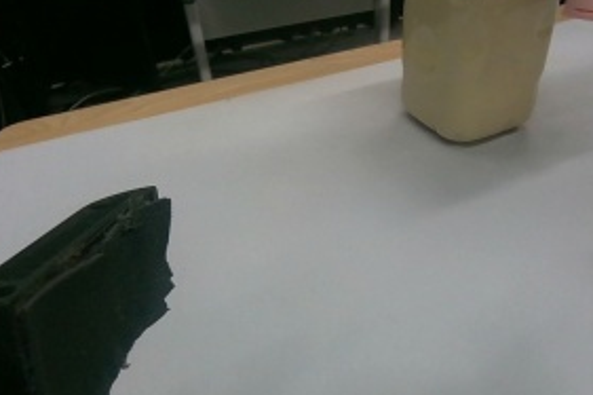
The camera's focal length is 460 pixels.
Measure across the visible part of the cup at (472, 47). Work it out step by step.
Real size: about 9.8 cm
Opposite edges: (404, 45), (547, 51)
Size in the image = sqrt((547 - 404)^2 + (51 - 45)^2) = 143 px
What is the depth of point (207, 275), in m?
0.24
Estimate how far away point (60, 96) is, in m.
1.75
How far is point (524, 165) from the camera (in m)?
0.31
